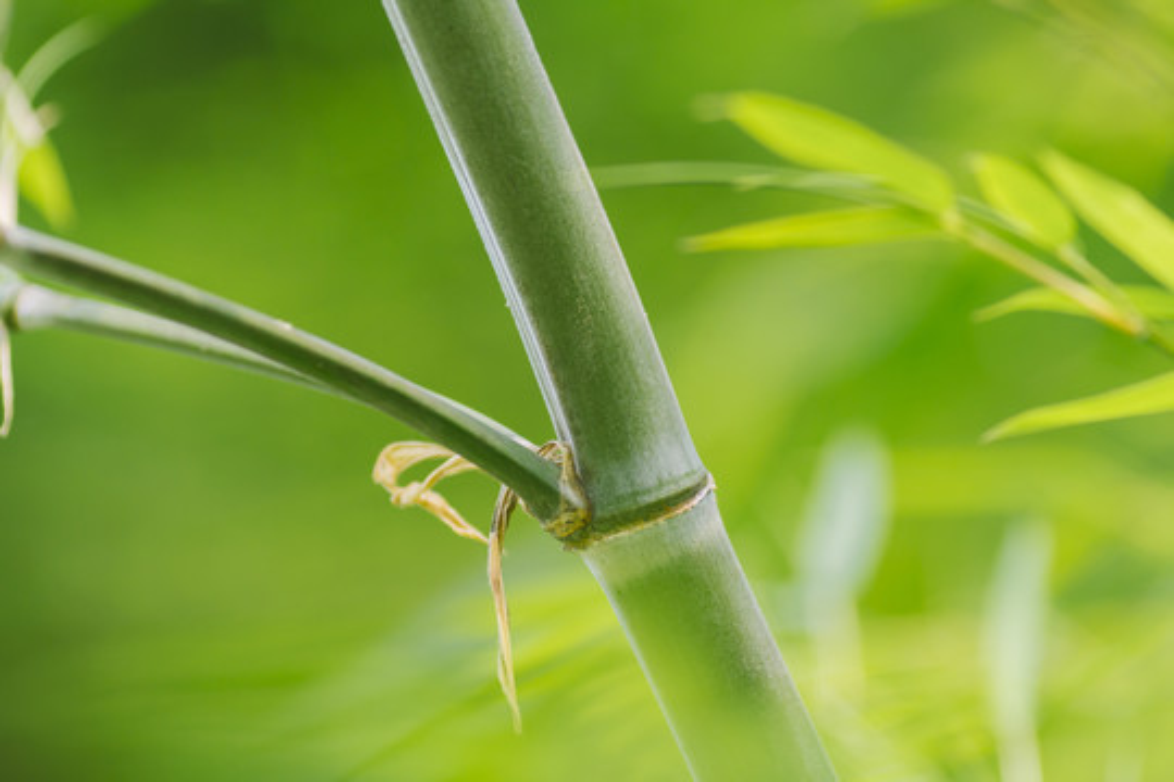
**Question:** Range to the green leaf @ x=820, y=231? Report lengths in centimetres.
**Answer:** 38.4 cm

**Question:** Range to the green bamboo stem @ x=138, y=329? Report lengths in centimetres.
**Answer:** 29.0 cm

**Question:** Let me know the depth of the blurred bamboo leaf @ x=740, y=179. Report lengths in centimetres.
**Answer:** 36.2 cm

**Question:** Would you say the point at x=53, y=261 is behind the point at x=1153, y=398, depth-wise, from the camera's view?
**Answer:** no

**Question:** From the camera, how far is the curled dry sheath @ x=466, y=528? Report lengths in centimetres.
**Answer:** 34.6 cm

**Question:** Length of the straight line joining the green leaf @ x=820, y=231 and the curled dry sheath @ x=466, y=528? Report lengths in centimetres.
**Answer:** 10.5 cm

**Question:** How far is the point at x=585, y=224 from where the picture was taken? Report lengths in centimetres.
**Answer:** 30.4 cm

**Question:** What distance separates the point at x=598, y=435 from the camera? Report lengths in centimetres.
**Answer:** 31.4 cm

